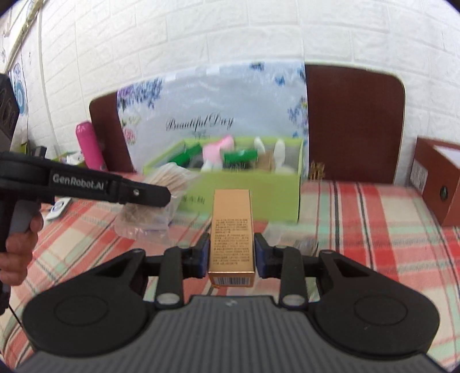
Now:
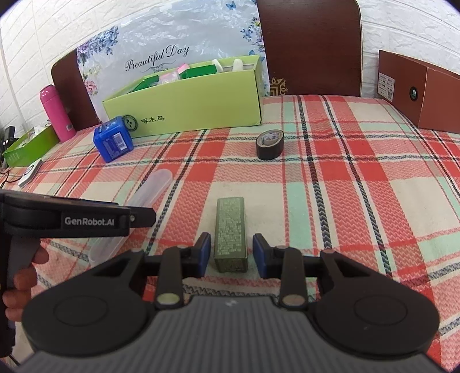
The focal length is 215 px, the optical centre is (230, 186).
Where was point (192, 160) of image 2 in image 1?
hidden
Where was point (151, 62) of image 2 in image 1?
[194, 126]
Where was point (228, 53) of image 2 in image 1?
[272, 132]
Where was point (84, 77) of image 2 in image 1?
[123, 123]
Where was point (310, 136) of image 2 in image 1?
[341, 242]
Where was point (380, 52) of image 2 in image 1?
[418, 138]
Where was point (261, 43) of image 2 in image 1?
[305, 126]
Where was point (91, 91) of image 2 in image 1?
[128, 140]
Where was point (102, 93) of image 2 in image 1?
[140, 144]
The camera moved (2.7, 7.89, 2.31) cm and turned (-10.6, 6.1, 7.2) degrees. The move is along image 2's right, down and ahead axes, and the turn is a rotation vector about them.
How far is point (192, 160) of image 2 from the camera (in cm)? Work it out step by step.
Match in image 1: hidden, so can't triangulate
Estimated depth ≈ 27.8 cm
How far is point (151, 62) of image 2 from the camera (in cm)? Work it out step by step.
Match in image 1: (194, 126)
Lens distortion: too large to triangulate
Estimated depth ≈ 40.8 cm
